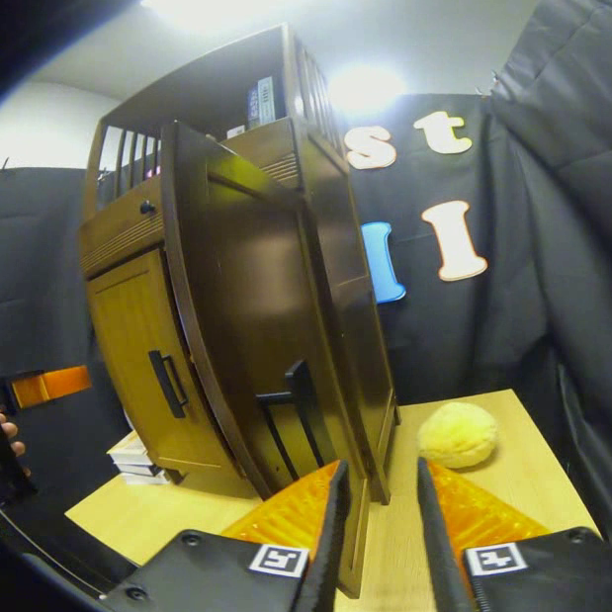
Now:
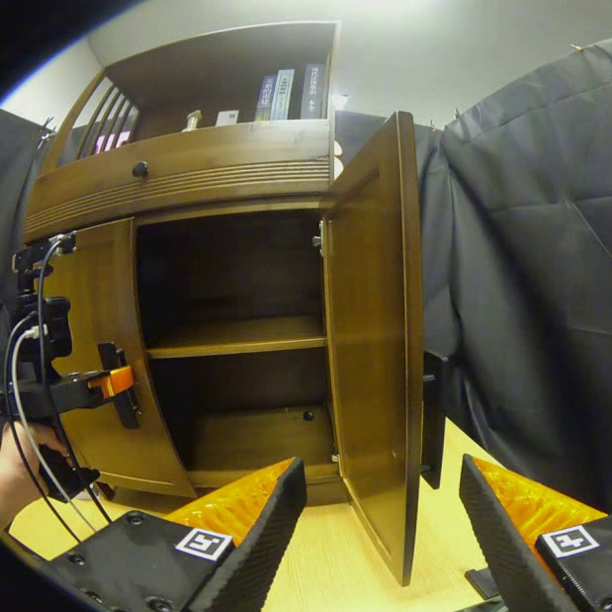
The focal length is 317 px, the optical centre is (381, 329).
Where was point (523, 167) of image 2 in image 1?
[573, 115]
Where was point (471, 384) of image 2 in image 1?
[564, 368]
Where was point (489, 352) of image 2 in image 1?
[582, 332]
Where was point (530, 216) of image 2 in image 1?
[595, 168]
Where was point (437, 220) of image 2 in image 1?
[510, 189]
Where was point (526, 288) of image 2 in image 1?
[610, 254]
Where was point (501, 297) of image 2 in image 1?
[588, 266]
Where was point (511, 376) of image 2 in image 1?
[605, 359]
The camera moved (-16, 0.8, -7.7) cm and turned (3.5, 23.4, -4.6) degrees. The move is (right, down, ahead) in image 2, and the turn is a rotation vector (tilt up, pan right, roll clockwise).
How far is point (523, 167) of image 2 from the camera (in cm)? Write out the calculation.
In image 1: (573, 115)
Lens distortion: too large to triangulate
Depth ≈ 82.4 cm
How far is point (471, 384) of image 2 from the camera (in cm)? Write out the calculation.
In image 1: (564, 368)
Lens distortion: too large to triangulate
Depth ≈ 120.5 cm
